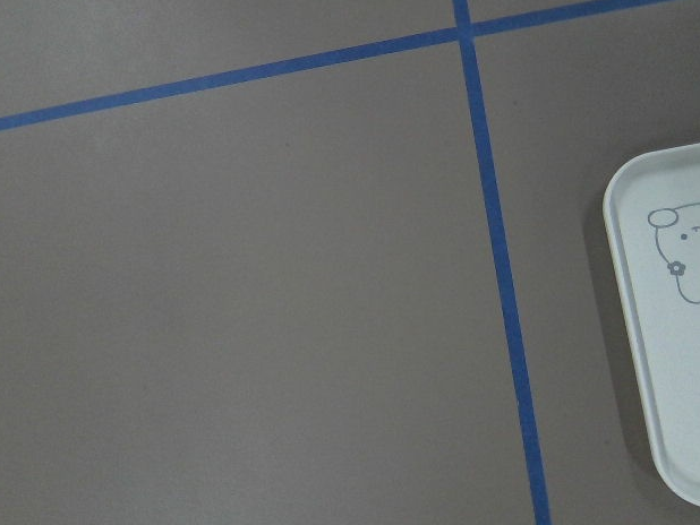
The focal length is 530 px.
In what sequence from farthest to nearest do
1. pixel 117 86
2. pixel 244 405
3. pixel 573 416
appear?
pixel 117 86 > pixel 244 405 > pixel 573 416

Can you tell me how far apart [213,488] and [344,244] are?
0.193m

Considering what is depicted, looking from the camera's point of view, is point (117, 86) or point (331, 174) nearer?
point (331, 174)

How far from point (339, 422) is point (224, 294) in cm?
12.0

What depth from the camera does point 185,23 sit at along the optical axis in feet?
1.279

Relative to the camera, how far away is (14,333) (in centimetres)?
39.3

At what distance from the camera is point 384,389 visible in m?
0.356

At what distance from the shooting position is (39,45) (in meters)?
0.404

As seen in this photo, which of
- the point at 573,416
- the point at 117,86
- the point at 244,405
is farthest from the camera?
the point at 117,86

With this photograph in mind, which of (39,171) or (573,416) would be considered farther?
(39,171)

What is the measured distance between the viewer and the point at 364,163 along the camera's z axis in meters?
0.367

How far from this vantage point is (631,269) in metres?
0.338

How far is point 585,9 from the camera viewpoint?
35.4 centimetres

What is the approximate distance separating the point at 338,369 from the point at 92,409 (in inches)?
7.22

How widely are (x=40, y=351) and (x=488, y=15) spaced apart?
402 millimetres

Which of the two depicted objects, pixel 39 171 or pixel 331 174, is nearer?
pixel 331 174

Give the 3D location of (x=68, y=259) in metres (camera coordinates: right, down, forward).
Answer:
(-0.209, -0.002, 0.391)

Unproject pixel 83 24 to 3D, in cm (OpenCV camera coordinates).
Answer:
(-20.3, -18.2, 40.0)

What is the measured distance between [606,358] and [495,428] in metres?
0.085

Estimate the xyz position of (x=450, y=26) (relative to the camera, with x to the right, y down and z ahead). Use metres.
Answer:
(0.069, -0.163, 0.365)

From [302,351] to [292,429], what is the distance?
0.177ft

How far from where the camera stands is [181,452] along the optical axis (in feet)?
1.218

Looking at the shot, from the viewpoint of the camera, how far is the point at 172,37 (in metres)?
0.390
